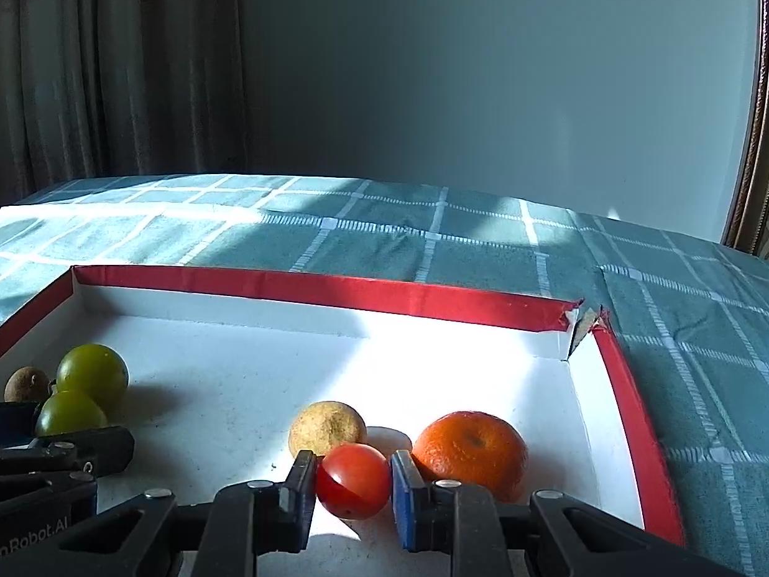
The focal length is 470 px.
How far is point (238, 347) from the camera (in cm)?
24.6
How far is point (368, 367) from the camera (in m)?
0.233
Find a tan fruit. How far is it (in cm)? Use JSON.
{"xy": [327, 427], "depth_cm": 16.7}
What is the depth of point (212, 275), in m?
0.257
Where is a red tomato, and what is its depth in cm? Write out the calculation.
Location: (353, 479)
Edge pixels: (351, 520), (355, 443)
Span in the image = √((355 − 351)² + (520 − 443)²) = 77 px
Actual span ≈ 2.2 cm
Depth = focal length × actual span / span in the image = 470 × 2.2 / 77 = 13.4 cm
